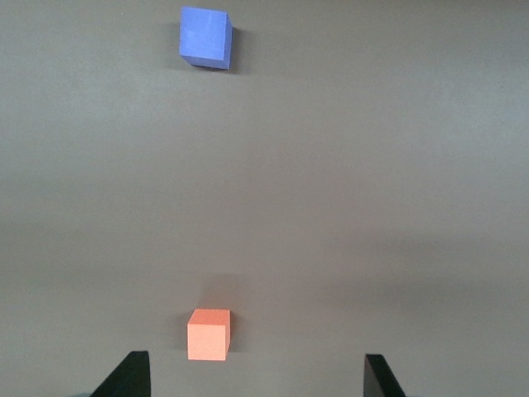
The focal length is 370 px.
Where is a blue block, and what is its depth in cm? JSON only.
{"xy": [205, 28], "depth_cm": 48.0}
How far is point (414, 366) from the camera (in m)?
0.665
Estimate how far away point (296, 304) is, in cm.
63.3
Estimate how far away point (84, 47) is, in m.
0.534
